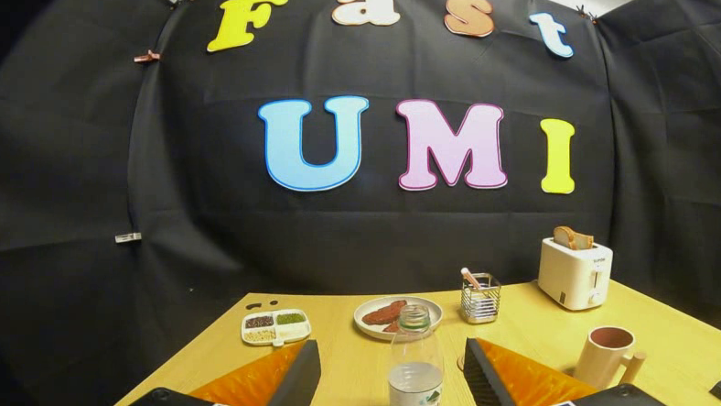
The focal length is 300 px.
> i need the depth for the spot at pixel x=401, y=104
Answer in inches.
32.3 inches.
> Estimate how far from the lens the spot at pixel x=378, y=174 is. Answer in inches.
32.3 inches.
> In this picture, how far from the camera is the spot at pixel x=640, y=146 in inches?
30.3 inches.
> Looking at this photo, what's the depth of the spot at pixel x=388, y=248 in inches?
32.6 inches.
